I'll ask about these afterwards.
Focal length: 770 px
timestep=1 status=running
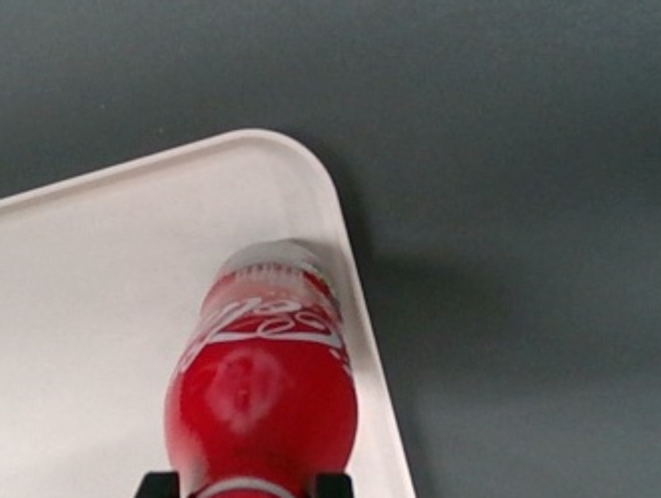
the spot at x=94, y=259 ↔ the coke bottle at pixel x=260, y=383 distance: 16.3 cm
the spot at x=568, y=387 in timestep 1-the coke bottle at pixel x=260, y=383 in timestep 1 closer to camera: The coke bottle at pixel x=260, y=383 in timestep 1
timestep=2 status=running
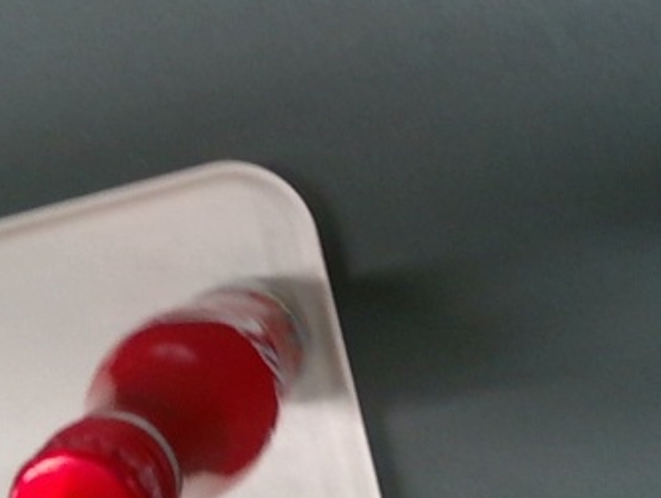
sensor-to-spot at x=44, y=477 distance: 12.9 cm
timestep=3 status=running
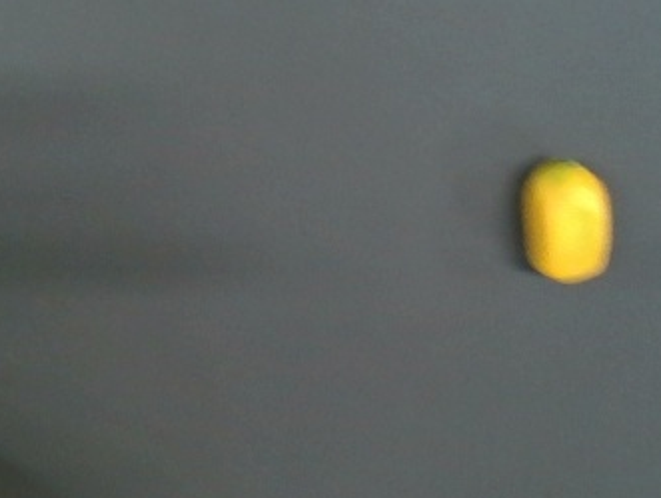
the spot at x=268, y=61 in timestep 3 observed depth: 47.1 cm
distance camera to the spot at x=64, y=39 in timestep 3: 45.5 cm
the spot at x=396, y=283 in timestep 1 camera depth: 30.7 cm
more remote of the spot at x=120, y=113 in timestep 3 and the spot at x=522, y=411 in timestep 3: The spot at x=522, y=411 in timestep 3
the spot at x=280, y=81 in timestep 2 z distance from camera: 30.9 cm
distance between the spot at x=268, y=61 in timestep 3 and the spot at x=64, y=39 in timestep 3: 12.4 cm
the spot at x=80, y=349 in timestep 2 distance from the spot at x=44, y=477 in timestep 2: 19.6 cm
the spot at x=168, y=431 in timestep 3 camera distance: 57.5 cm
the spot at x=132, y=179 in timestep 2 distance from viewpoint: 31.3 cm
